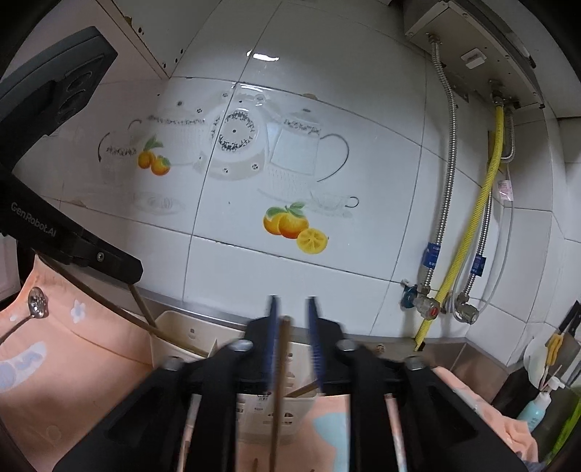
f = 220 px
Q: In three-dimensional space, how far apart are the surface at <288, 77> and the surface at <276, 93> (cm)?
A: 3.7
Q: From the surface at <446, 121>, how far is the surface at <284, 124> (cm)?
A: 33.4
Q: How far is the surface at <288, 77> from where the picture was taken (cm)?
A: 27.8
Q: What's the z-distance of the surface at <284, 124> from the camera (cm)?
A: 29.3
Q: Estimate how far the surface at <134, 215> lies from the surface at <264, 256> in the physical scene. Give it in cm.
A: 22.1
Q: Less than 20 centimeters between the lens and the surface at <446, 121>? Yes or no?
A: no
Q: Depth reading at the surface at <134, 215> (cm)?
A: 29.0
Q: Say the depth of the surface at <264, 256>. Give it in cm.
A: 32.4
